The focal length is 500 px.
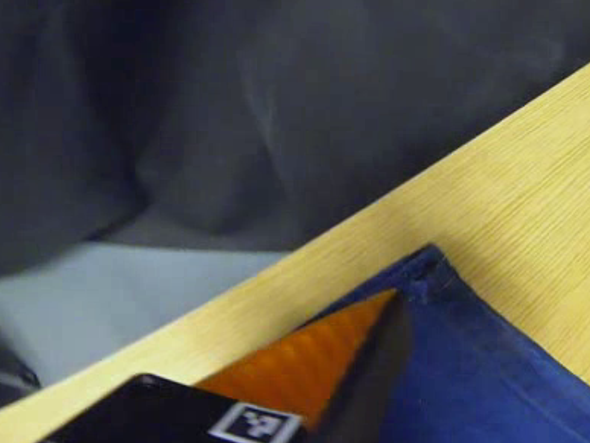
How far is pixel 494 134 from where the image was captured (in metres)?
0.383

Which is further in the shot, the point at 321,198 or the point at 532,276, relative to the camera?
the point at 321,198

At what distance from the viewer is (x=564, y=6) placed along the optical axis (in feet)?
1.235

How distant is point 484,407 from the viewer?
0.287 metres

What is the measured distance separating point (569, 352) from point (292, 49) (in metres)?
0.502

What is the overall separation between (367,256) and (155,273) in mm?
812

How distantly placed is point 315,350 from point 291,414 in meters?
0.035

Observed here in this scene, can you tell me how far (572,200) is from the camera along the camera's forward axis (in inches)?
14.22

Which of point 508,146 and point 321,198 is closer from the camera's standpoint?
point 508,146

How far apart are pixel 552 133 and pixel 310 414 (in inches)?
15.39

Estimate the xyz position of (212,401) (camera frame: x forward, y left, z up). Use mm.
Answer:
(109, 24, -48)

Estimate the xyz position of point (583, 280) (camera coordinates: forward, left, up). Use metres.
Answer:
(0.331, -0.216, -0.062)

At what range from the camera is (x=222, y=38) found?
57.8 centimetres

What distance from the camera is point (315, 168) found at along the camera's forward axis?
0.750 metres

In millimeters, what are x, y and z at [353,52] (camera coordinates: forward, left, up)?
(564, -64, 232)

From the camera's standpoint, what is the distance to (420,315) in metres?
0.314

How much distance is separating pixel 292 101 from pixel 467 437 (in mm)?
527

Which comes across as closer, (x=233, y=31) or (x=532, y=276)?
(x=532, y=276)

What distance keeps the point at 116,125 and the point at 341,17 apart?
355 millimetres

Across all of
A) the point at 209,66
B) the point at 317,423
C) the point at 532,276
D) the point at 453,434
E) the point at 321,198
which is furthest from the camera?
the point at 321,198

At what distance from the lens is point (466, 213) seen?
35.3cm

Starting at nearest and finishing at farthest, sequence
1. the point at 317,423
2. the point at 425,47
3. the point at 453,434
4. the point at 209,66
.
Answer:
1. the point at 317,423
2. the point at 453,434
3. the point at 425,47
4. the point at 209,66

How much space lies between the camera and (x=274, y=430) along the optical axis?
0.098m
